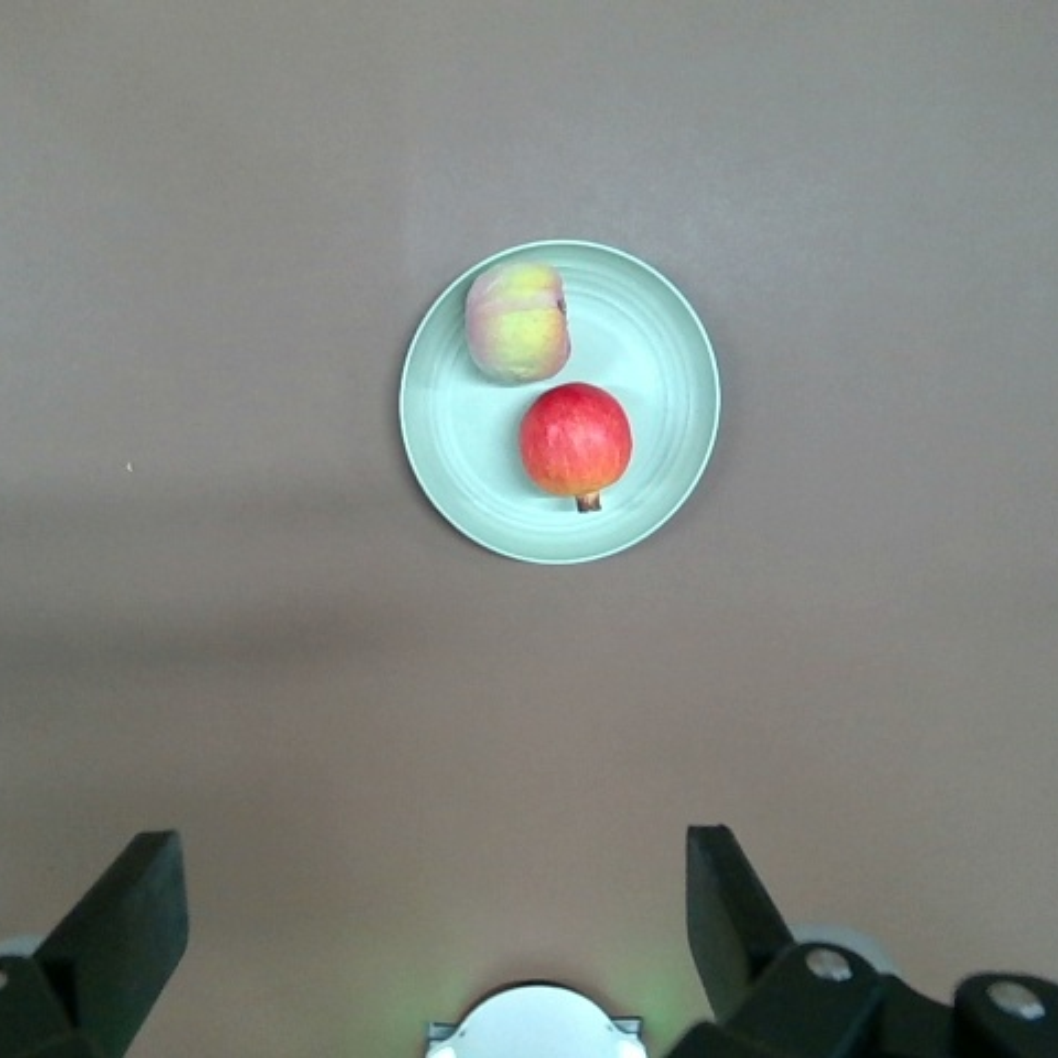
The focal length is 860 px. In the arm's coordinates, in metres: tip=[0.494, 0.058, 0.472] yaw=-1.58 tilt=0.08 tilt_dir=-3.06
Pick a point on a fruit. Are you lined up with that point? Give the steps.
Fruit: at (578, 441)
Spot straight below the gripper: (466, 490)
Error right in the image ≈ 0.075 m
Error up in the image ≈ 0.040 m
Image right, in the arm's axes = (cos(yaw), sin(yaw)) = (cos(-1.58), sin(-1.58)) = (-0.009, -1.000)
Image up, in the arm's axes = (-sin(yaw), cos(yaw)) = (1.000, -0.009)
Move = error right × image right + error up × image up = 0.075 × (-0.009, -1.000) + 0.040 × (1.000, -0.009) = (0.039, -0.075) m
New position = tip + move = (0.494, 0.058) + (0.039, -0.075) = (0.533, -0.017) m
Distance to move = √(0.039² + (-0.075)²) = 0.085 m
Lined up (within 0.02 m)? 0.085 ≥ 0.02, so no
